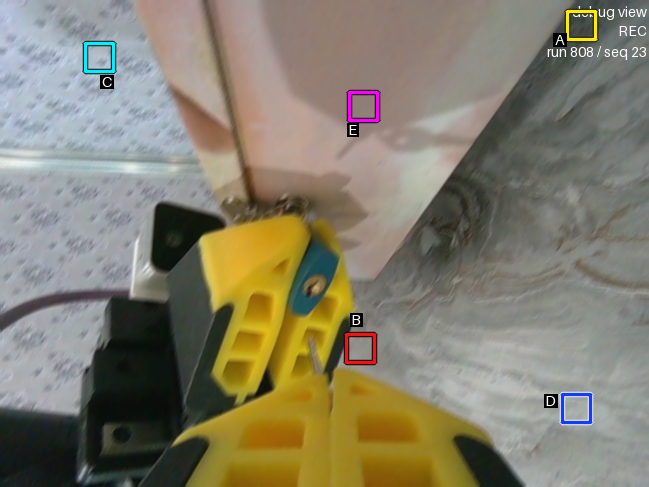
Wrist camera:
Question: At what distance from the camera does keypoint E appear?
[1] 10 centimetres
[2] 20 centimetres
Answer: [1] 10 centimetres

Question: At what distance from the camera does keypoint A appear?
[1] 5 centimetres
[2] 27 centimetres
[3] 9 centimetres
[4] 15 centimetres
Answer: [4] 15 centimetres

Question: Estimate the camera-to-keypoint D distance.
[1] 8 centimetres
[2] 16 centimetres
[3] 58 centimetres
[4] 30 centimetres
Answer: [2] 16 centimetres

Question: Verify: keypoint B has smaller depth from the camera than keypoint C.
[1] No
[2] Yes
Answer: [2] Yes

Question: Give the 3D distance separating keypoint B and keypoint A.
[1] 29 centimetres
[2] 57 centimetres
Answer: [1] 29 centimetres

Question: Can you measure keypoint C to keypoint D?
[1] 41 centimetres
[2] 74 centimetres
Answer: [2] 74 centimetres

